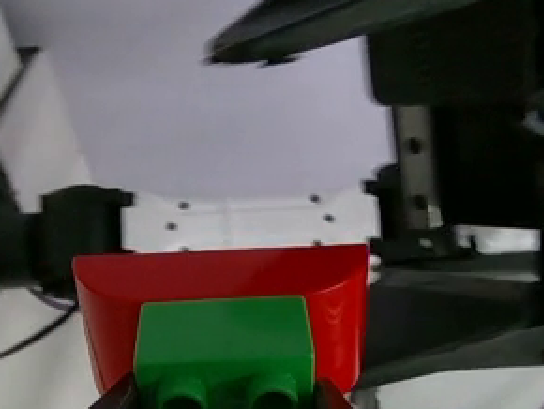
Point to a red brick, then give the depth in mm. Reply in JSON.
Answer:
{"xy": [224, 280], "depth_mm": 148}

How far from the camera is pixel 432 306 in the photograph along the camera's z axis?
0.223 meters

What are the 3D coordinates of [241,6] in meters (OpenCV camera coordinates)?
(-0.032, -0.200, 0.783)

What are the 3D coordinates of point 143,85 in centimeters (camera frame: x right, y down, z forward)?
(-14.3, -13.0, 83.7)

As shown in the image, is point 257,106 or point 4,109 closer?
point 4,109

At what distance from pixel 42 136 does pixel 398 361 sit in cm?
66.0

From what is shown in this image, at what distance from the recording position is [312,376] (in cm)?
12.7

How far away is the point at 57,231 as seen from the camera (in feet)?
1.839

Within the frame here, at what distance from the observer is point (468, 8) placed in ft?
0.689

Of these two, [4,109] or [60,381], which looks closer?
[4,109]

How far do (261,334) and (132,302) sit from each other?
0.094 ft

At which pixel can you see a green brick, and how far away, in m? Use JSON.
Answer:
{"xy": [224, 348], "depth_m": 0.128}

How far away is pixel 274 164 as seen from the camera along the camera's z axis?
0.900 metres

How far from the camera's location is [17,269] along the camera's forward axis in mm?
580

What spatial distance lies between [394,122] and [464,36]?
0.038 meters

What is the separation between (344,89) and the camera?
83.7 cm

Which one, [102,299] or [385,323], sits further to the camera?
[385,323]

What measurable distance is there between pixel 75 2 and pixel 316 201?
0.377 metres

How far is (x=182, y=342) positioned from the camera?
130 mm
